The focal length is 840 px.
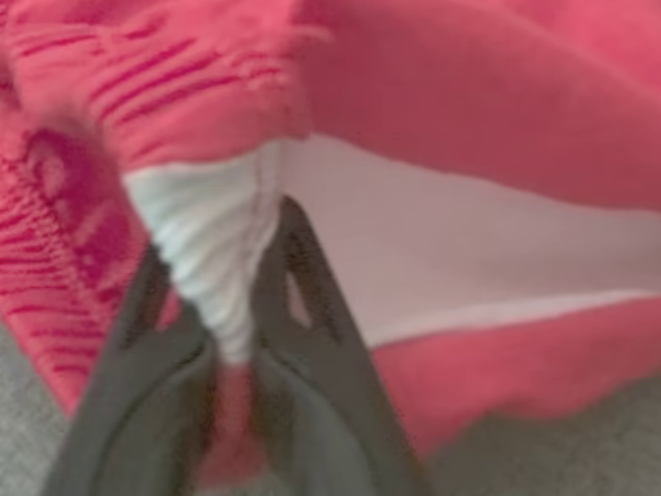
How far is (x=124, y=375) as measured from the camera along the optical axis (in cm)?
7.6

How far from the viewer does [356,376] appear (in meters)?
0.079

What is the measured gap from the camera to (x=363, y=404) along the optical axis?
2.99 inches

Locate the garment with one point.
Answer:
(502,16)

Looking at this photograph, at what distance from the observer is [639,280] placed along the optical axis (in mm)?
135
